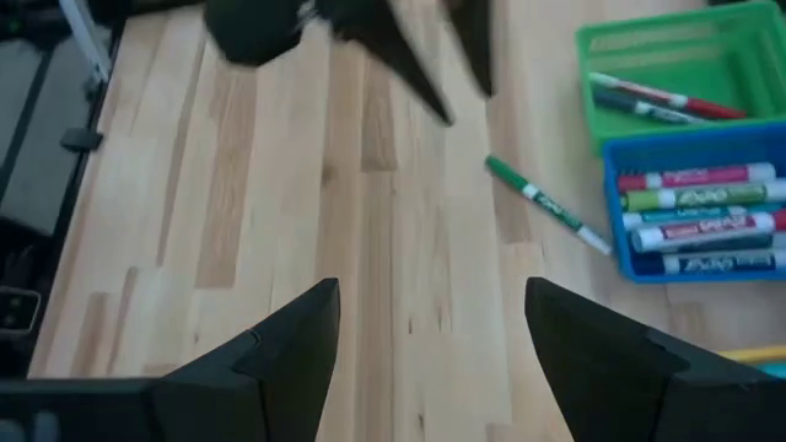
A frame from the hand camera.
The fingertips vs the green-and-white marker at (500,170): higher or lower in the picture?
Lower
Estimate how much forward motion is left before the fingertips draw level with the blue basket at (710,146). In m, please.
0.214 m
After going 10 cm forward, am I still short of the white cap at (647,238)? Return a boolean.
True
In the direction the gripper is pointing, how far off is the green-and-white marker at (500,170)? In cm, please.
27.8 cm
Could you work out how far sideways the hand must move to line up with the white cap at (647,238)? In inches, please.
7.2 in to the right
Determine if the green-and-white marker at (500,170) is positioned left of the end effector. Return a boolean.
False
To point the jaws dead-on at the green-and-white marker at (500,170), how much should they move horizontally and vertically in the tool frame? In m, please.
0.089 m to the right, 0.030 m down
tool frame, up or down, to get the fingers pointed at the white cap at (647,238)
Down
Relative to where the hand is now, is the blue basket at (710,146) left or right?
Right
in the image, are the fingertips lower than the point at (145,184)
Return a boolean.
True
